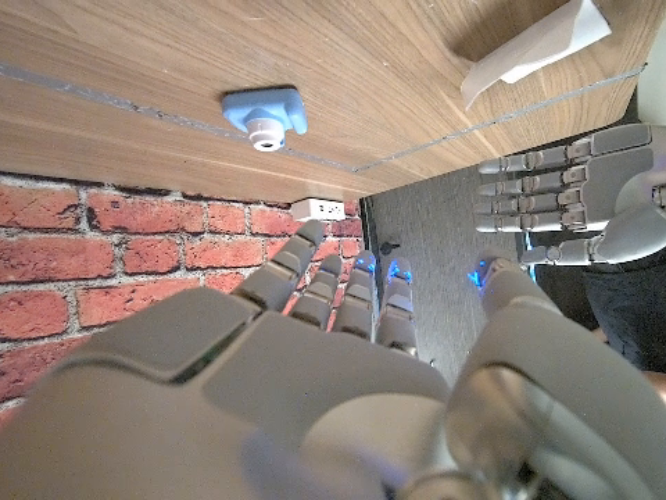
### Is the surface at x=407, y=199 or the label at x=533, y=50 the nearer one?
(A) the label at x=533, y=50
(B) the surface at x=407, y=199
A

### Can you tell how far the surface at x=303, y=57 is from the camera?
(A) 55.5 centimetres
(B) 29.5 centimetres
B

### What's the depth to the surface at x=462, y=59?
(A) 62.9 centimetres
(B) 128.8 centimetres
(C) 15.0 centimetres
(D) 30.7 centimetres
D

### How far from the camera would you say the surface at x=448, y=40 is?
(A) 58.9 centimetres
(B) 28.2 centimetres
B

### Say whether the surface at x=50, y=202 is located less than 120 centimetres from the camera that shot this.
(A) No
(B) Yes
B

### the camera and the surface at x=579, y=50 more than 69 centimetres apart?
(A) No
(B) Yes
A

